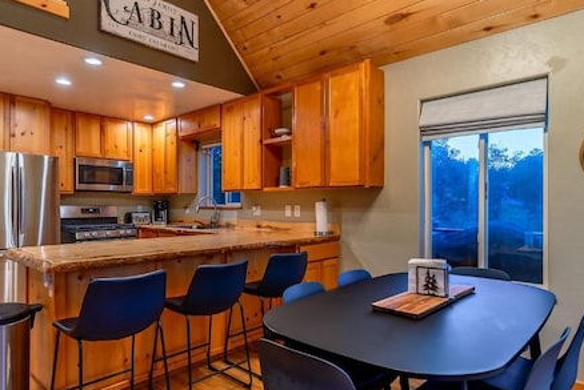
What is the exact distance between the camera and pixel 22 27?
8.60ft

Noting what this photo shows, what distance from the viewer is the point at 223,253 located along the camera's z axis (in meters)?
2.85

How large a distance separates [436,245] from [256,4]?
264 centimetres

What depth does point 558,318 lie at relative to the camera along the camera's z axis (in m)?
2.59

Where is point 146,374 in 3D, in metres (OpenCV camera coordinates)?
(-1.00, 1.24, 2.56)

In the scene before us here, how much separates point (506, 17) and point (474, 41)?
0.27 m

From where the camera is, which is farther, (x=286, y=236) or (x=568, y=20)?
(x=286, y=236)

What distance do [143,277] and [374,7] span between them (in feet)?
8.52

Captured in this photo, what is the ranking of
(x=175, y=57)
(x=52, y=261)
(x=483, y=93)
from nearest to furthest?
1. (x=52, y=261)
2. (x=483, y=93)
3. (x=175, y=57)

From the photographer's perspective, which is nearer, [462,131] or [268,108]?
[462,131]

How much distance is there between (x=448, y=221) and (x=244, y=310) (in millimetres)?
1881

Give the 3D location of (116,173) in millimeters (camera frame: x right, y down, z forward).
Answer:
(-2336, -278, 5061)

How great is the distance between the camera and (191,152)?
5.28 m

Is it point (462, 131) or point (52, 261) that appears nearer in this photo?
point (52, 261)

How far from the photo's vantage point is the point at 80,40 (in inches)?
114

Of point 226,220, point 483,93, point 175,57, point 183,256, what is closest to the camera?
point 183,256

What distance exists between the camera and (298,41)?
11.7ft

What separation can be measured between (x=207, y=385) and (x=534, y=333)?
2.08 m

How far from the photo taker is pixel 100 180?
4.90m

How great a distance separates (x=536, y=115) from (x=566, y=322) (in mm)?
1437

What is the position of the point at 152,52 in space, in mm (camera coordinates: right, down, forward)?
(-1209, -1231, 3332)

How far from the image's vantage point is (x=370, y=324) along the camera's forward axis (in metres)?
1.40

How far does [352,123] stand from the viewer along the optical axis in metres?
3.33
